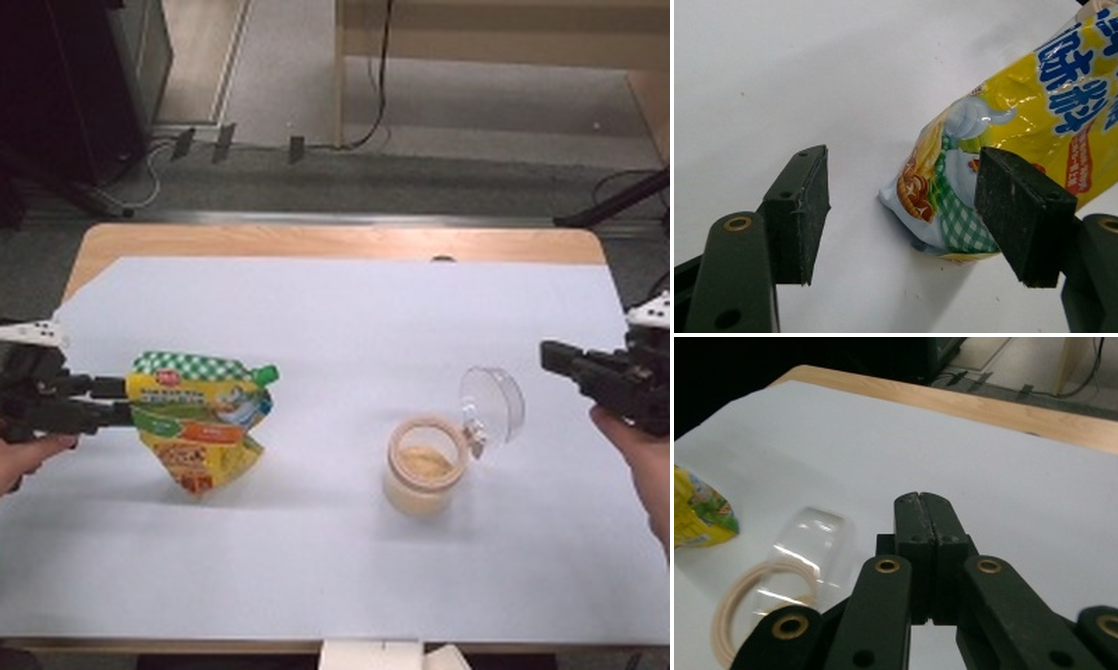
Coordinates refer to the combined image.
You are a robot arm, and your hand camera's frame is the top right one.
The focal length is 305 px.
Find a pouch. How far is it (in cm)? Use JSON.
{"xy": [1026, 123], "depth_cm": 13.6}
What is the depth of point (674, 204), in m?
0.16
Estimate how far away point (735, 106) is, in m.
0.20
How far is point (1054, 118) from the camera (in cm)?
13.0
